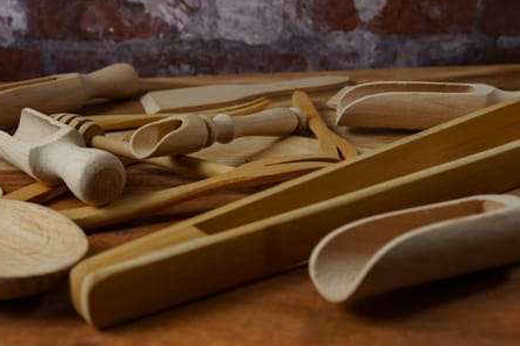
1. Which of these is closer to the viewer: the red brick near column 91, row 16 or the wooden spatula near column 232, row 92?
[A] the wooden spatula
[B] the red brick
A
